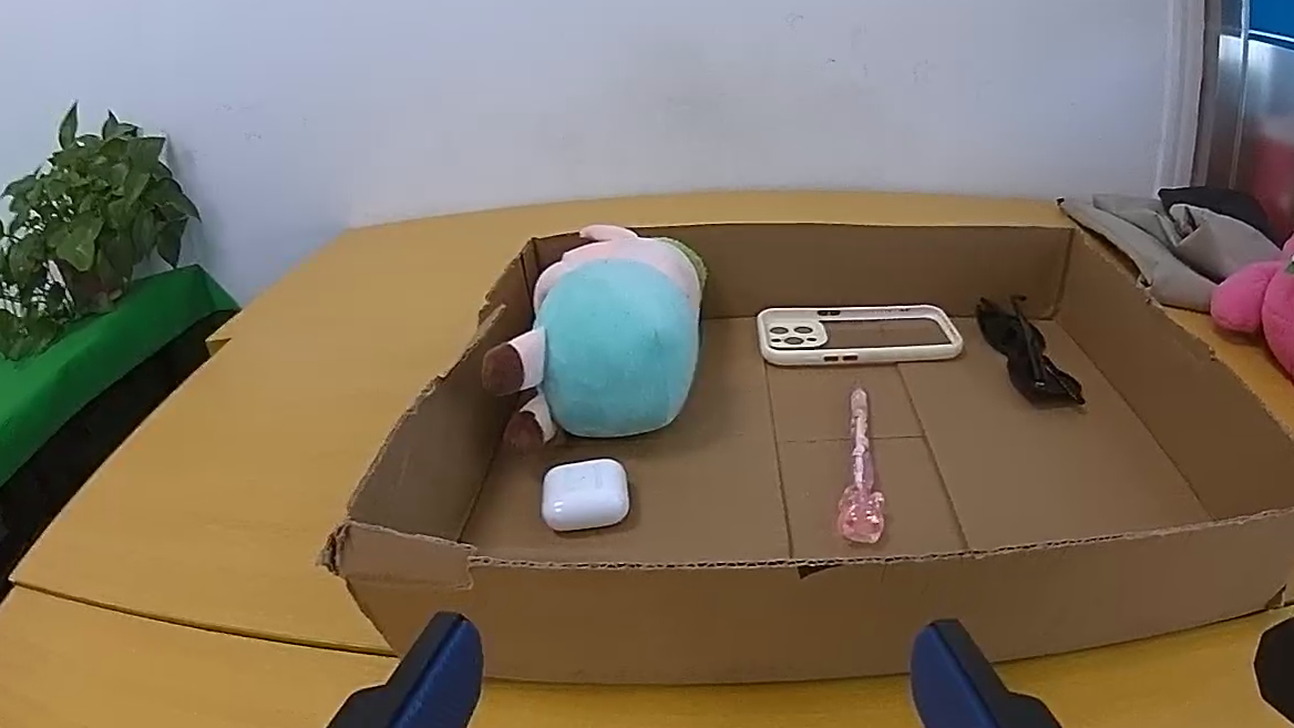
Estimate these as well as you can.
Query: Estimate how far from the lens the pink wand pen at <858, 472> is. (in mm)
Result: About 348 mm from the camera.
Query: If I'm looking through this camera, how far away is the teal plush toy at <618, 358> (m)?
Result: 0.344 m, roughly.
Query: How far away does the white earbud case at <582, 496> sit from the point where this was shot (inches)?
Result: It's roughly 12.8 in from the lens.
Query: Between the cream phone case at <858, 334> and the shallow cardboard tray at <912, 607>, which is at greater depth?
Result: It would be the cream phone case.
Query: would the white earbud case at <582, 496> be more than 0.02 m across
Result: Yes
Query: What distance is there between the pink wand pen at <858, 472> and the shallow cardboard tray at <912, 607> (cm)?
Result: roughly 13.1 cm
